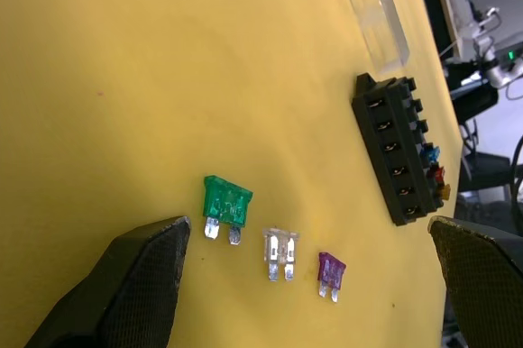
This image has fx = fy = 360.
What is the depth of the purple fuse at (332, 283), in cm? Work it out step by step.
Actual span: about 2.0 cm
Endpoints: (332, 255), (332, 301)
Span in the image = 301 - 255 = 46 px
Depth = focal length * actual span / span in the image = 360 * 2.0 / 46 = 15.7 cm
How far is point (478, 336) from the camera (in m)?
0.078
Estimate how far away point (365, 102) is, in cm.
21.3
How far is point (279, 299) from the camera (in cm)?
12.8
